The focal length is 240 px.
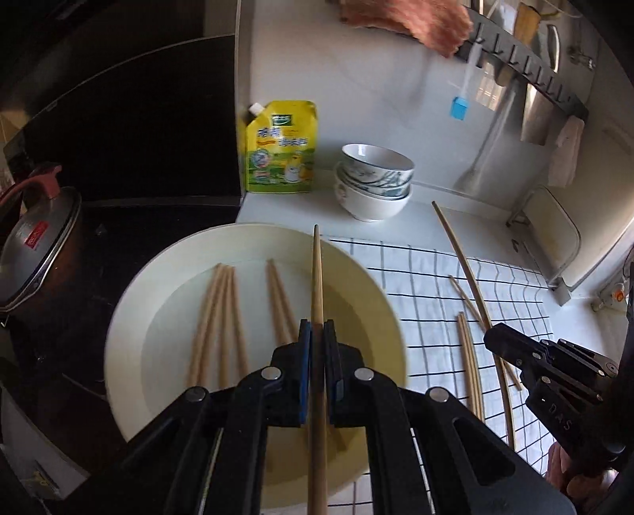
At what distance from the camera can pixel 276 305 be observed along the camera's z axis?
10.60 inches

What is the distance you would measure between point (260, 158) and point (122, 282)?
0.30 meters

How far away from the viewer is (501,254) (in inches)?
16.81

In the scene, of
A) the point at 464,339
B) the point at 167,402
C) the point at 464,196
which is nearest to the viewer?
the point at 167,402

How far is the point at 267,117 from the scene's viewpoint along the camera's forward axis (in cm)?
35.3

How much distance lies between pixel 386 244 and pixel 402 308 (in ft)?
0.33

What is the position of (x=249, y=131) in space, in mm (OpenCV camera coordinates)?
(-115, -231, 362)

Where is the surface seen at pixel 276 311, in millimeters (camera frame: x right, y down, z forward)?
(-44, 51, 265)

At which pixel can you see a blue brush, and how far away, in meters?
(459, 107), 0.272 meters

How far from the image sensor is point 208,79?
0.773 feet

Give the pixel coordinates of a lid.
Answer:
(35,245)

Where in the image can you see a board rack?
[554, 237]

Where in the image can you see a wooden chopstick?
(317, 273)

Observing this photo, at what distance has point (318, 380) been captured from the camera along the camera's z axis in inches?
3.79

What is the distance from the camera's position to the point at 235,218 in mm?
385

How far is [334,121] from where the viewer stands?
369 mm

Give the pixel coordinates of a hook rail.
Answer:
(527, 67)

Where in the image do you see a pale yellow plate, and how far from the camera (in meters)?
(130, 301), 0.197 meters

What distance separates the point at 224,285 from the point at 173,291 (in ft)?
0.22

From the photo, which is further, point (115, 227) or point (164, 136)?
point (115, 227)

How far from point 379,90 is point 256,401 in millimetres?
440

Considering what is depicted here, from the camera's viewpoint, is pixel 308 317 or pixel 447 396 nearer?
pixel 447 396

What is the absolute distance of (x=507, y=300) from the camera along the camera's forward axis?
34.6cm
